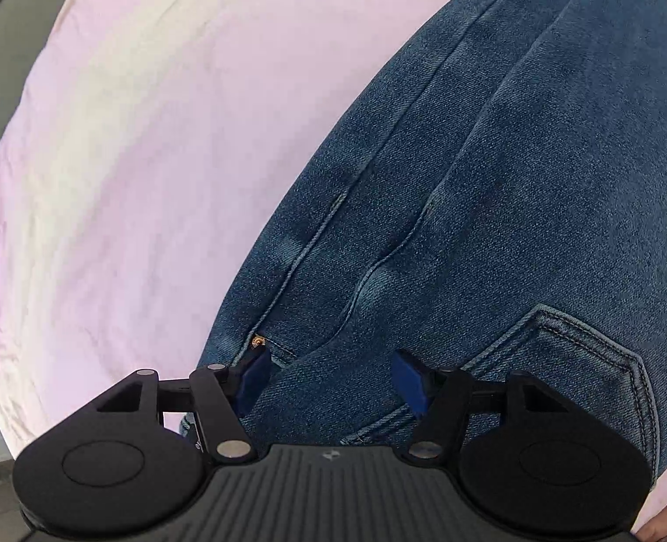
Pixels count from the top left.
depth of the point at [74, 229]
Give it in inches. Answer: The point at [74, 229] sits about 10.5 in away.
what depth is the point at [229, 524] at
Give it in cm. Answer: Around 4.0 cm.
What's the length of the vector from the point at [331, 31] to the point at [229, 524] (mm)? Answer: I'd say 257 mm.
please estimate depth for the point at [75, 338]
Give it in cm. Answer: Estimated at 26.1 cm.
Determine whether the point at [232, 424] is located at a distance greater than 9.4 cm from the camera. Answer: No
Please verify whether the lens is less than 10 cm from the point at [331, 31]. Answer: No
